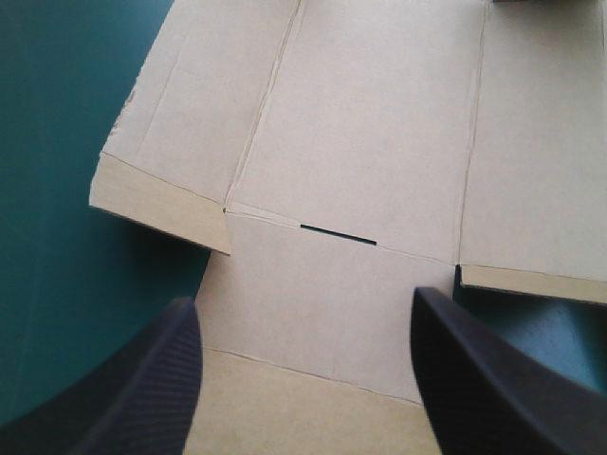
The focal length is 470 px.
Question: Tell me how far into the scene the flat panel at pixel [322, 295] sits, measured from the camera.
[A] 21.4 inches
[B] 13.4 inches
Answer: B

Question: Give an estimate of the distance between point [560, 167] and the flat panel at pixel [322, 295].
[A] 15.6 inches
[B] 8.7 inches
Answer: B

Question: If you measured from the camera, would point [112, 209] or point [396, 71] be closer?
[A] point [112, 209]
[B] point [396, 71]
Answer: A

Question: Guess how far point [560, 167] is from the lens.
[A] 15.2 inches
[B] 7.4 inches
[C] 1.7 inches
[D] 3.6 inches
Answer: A

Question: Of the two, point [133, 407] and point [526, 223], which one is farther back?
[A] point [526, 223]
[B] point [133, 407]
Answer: A

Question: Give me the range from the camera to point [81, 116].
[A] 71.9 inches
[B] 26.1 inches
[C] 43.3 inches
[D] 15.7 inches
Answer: D

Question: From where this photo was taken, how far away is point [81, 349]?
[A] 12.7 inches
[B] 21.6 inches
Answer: A

